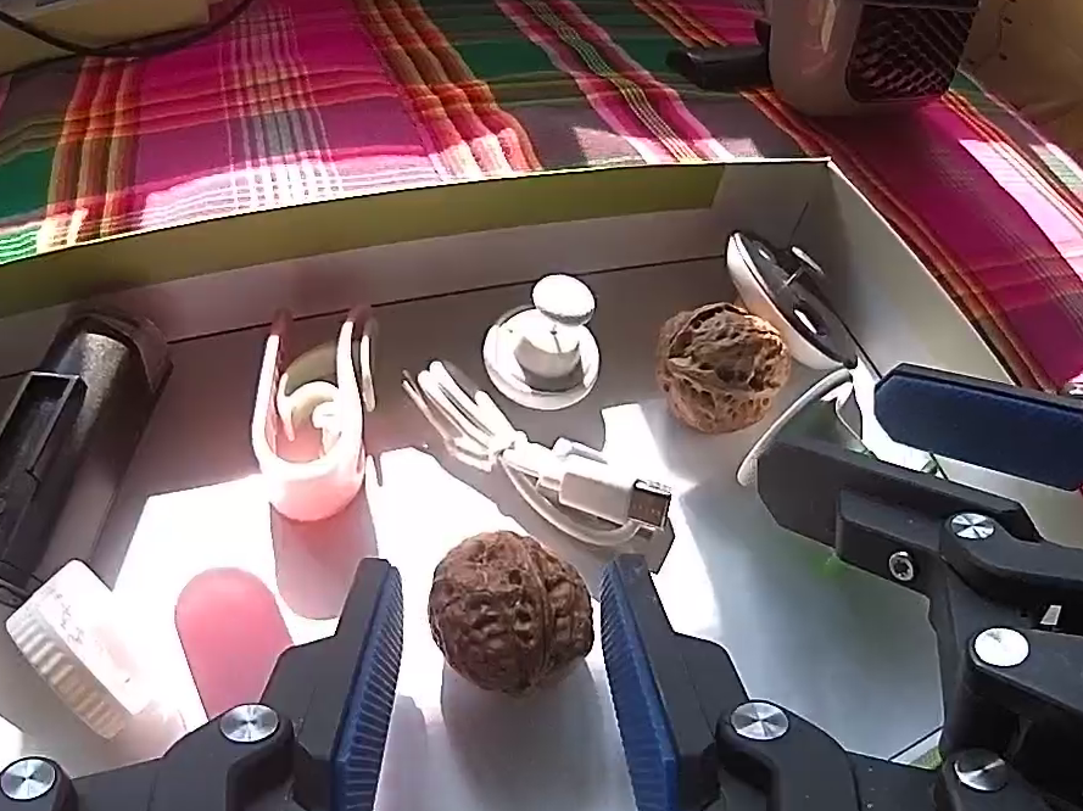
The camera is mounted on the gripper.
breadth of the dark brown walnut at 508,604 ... 0.026m
